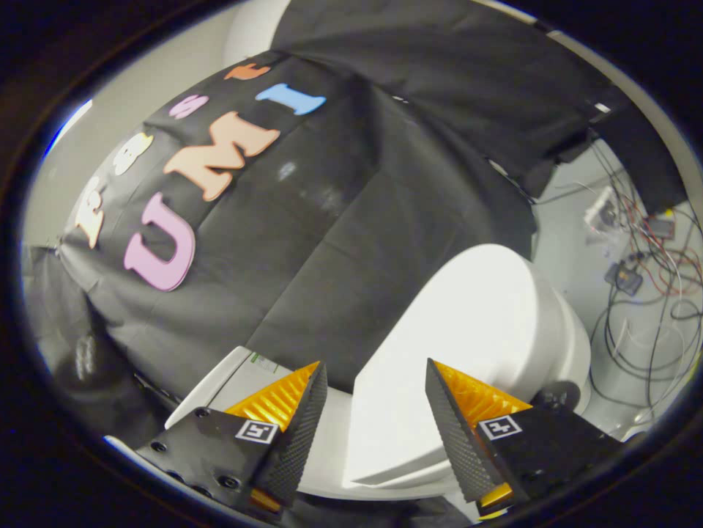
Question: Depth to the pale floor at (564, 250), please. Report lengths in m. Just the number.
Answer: 0.518

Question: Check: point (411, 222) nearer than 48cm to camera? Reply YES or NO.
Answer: NO

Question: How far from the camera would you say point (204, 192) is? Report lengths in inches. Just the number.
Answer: 24.6

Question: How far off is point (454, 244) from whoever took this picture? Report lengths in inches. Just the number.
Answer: 29.1

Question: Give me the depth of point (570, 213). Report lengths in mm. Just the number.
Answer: 546

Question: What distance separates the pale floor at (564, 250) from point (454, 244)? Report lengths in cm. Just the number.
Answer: 38.1

